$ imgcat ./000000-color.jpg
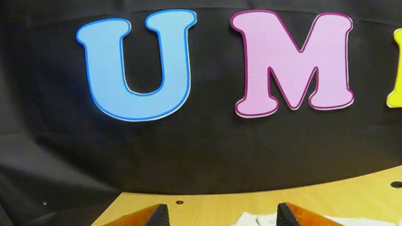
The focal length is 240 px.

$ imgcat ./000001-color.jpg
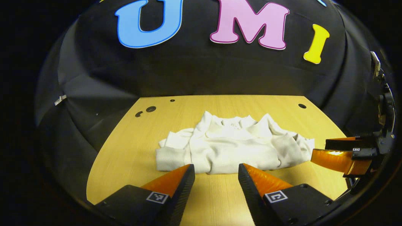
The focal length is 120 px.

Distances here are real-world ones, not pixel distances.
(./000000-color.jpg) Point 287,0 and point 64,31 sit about 64 cm from each other.
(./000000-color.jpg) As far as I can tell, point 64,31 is 57 cm from the camera.
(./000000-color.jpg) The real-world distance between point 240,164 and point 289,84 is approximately 30 cm.
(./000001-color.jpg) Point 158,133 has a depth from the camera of 44 cm.
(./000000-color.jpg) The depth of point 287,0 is 52 cm.
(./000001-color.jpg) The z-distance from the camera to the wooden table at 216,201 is 22 cm.
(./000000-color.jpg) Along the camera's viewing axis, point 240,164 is 68 cm out.
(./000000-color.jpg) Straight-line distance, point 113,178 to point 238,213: 43 cm.
